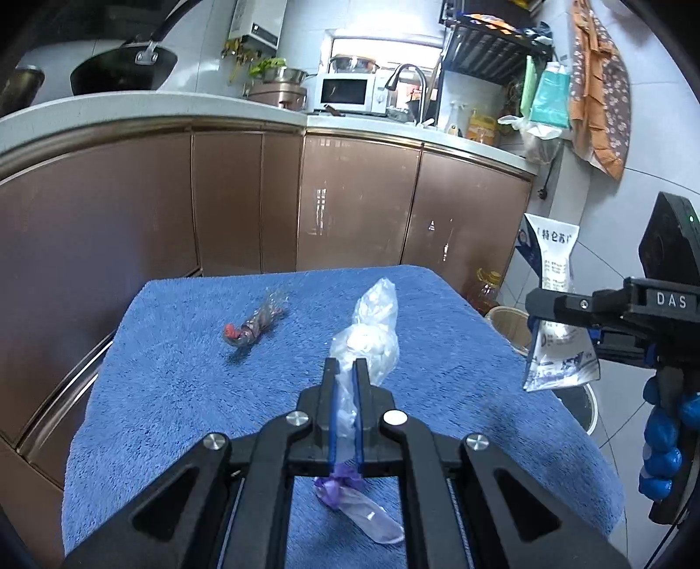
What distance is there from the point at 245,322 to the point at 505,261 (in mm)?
1005

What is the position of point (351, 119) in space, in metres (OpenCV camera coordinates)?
(0.021, -0.627, 0.817)

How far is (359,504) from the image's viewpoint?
15.6 cm

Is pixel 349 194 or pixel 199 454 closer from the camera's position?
pixel 199 454

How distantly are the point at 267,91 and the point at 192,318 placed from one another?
123.2 cm

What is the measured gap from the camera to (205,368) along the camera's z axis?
272mm

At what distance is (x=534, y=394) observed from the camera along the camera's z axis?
27.5 centimetres

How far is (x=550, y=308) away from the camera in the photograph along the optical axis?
0.123 m

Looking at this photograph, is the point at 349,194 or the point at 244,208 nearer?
the point at 244,208

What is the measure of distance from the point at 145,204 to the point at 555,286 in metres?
0.546

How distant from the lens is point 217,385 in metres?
0.256

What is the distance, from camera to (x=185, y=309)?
35.3 cm

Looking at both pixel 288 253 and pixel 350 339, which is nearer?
pixel 350 339

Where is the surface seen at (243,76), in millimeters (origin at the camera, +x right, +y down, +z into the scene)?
(-557, -1189, 1029)

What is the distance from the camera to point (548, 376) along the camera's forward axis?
0.124 m

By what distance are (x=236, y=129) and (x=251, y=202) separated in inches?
8.76

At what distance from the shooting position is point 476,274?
3.024 feet

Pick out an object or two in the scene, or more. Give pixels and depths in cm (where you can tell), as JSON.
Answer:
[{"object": "clear plastic bag", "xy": [372, 332]}, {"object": "purple-tinted wrapper", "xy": [356, 507], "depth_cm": 15.5}, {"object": "red cap", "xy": [232, 331], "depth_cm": 27.2}, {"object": "blue towel", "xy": [175, 393], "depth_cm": 23.1}]
